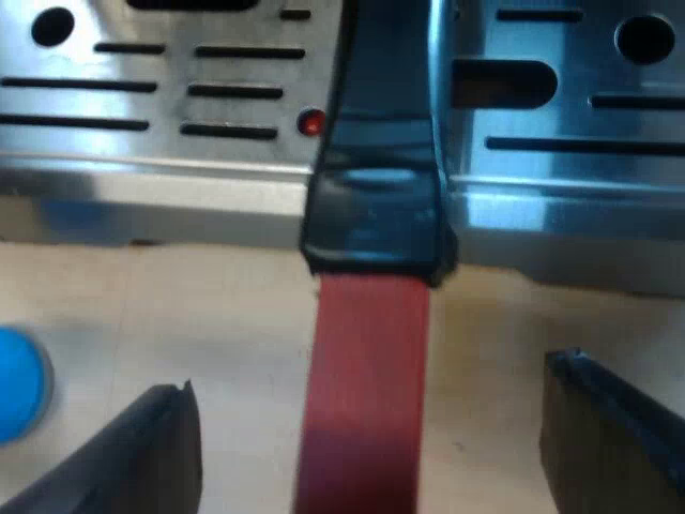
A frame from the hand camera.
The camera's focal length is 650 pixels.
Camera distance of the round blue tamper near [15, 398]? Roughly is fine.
268 mm

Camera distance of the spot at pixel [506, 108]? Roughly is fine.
225 mm

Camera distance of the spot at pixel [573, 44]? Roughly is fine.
223 mm

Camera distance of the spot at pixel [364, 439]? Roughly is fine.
108 mm

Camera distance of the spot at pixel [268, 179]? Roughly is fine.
231 mm

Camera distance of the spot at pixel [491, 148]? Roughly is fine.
221 mm

